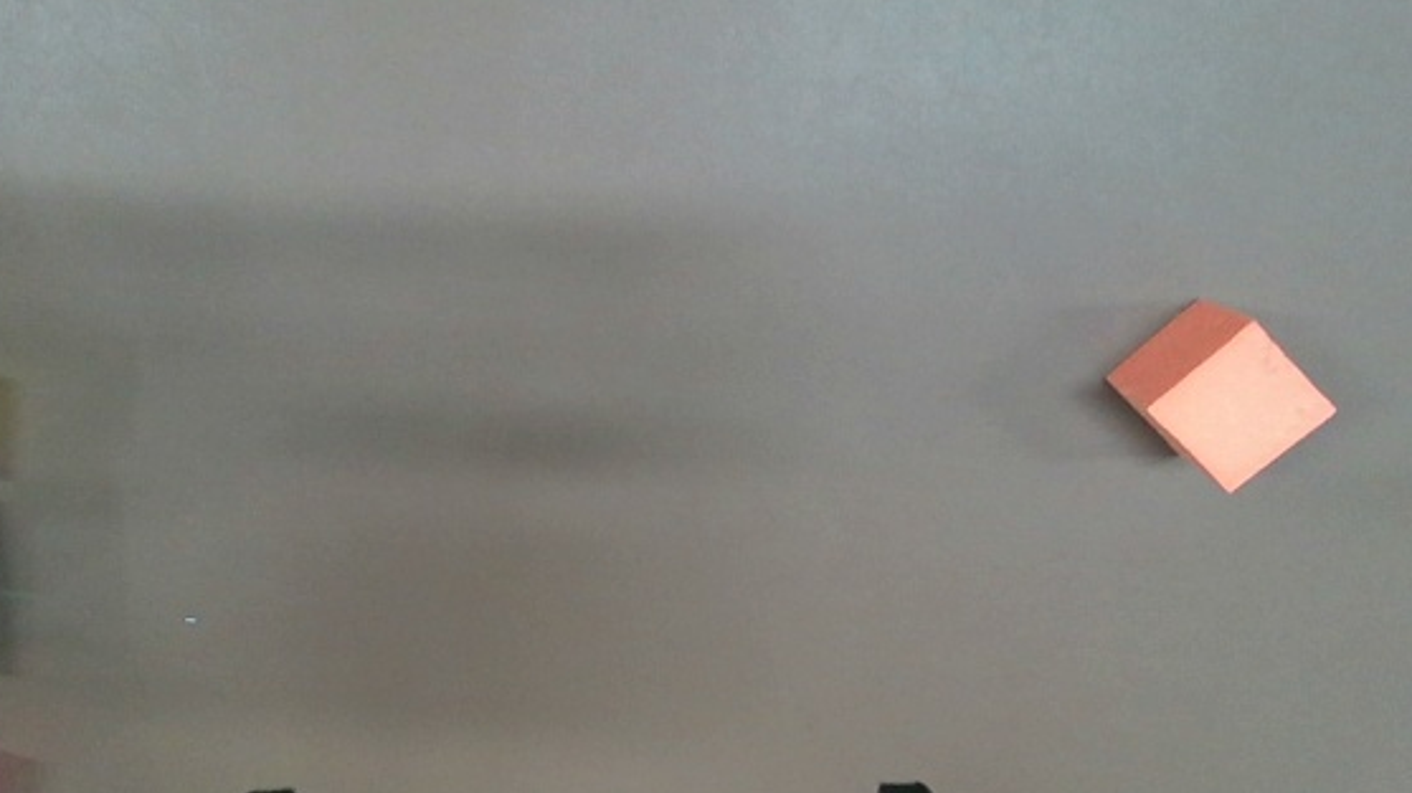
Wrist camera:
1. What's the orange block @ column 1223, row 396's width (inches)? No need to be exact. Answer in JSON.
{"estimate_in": 3}
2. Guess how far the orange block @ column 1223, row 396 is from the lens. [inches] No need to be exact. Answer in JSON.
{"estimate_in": 18}
